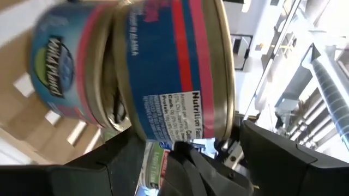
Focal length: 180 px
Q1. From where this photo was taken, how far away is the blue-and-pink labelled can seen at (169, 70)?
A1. Close to 7.2 cm.

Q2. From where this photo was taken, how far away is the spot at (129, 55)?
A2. Close to 7.3 cm.

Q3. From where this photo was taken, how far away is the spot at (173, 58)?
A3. Close to 7.1 cm.

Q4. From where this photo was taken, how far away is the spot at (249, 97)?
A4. Close to 406.8 cm.

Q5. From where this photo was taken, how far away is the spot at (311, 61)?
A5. Close to 261.6 cm.

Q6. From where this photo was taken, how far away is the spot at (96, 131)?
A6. Close to 16.3 cm.

